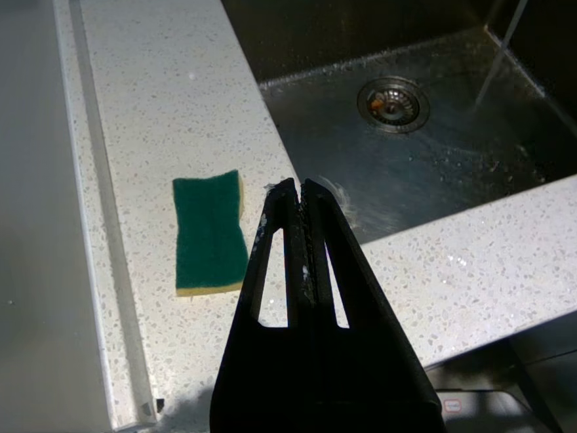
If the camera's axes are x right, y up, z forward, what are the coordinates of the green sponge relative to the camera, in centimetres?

(-4.0, -3.0, 32.9)

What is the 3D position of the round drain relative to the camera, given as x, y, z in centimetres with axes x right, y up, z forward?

(21.5, 19.6, 71.1)

